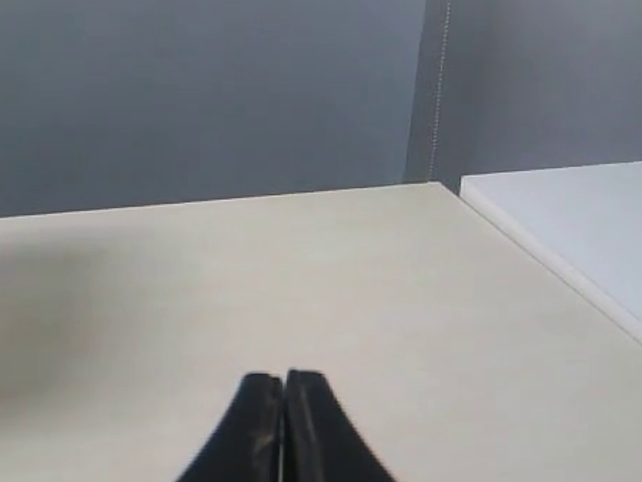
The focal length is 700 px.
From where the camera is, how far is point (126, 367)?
1.533ft

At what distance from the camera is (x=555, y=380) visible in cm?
47.4

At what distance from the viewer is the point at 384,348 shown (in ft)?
1.623

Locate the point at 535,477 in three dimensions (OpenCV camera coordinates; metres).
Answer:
(0.117, 0.130, 0.396)

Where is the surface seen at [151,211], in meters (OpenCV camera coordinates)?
(-0.166, -0.029, 0.683)

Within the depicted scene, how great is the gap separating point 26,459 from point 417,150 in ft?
2.771

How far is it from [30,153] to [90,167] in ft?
0.268

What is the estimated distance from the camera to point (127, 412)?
42.8 cm

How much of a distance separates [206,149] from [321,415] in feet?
3.156

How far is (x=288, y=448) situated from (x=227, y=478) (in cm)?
1.6

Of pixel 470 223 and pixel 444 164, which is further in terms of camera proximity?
pixel 444 164

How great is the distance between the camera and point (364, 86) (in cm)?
105.6

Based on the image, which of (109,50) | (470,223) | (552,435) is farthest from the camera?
(109,50)

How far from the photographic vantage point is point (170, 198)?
3.456 feet

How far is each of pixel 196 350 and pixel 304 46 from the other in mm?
629

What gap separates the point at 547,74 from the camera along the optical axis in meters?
0.945

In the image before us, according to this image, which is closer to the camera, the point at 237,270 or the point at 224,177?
the point at 237,270

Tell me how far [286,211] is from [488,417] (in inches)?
12.54

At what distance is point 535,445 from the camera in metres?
0.418

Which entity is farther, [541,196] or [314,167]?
[314,167]

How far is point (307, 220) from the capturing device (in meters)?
0.676

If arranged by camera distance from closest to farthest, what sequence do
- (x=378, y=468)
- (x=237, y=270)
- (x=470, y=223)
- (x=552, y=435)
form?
(x=378, y=468) < (x=552, y=435) < (x=237, y=270) < (x=470, y=223)

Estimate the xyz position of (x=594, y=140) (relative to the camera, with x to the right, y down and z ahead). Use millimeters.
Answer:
(352, -130, 930)
